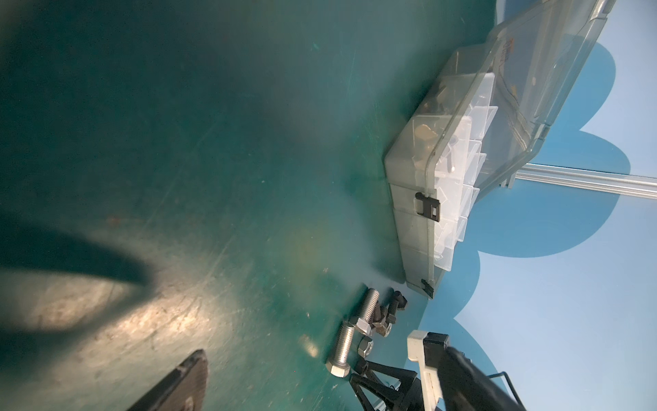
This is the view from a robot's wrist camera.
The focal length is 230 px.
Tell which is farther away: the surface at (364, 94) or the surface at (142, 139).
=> surface at (364, 94)
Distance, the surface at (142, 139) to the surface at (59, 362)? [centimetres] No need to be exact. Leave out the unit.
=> 8
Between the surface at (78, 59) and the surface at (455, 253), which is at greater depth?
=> surface at (455, 253)
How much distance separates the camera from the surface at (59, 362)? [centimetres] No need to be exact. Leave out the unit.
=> 8
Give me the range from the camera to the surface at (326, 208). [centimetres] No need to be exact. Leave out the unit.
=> 18
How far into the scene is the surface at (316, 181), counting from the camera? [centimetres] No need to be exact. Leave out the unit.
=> 16
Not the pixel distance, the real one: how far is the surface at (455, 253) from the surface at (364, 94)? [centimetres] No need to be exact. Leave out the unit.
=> 69
